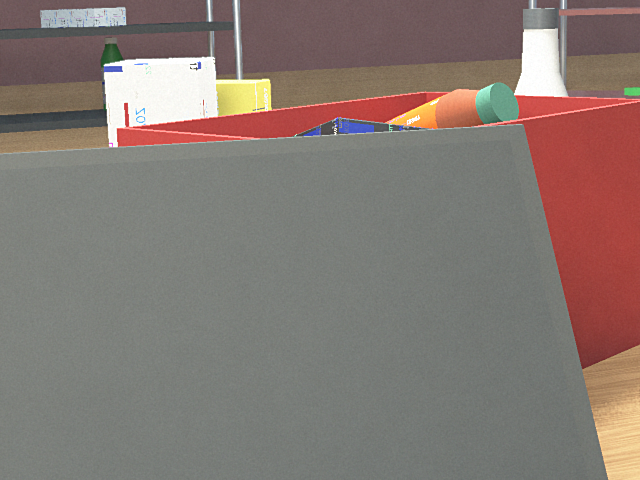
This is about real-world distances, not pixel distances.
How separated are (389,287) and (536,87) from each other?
523 mm

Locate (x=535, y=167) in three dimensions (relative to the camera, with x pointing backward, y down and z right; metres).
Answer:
(-0.723, -0.044, 0.130)

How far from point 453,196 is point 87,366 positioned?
0.606 feet

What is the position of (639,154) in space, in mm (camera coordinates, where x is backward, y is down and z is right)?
(-809, -58, 216)

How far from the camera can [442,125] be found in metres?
0.831

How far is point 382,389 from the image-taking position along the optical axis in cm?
51.5

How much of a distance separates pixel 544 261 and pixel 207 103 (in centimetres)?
43.9

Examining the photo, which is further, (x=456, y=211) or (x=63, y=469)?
(x=456, y=211)

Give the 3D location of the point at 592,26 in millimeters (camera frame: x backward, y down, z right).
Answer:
(-4781, -852, 1088)

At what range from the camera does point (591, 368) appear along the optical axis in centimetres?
78.9

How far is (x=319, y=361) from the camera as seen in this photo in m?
0.515

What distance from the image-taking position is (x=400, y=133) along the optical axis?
0.568 m

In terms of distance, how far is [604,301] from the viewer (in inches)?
31.41

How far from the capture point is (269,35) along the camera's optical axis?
4356 mm

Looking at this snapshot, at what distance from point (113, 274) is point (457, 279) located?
15.3 cm

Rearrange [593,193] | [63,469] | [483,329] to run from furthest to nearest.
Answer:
1. [593,193]
2. [483,329]
3. [63,469]

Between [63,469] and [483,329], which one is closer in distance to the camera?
[63,469]

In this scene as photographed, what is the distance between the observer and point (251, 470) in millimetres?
492

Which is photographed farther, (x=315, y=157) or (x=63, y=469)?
(x=315, y=157)

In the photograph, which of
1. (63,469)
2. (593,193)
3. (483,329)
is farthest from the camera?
(593,193)

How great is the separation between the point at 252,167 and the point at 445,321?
0.112 m

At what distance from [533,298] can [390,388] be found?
81 millimetres

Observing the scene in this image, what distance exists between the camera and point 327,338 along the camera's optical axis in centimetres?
52.0
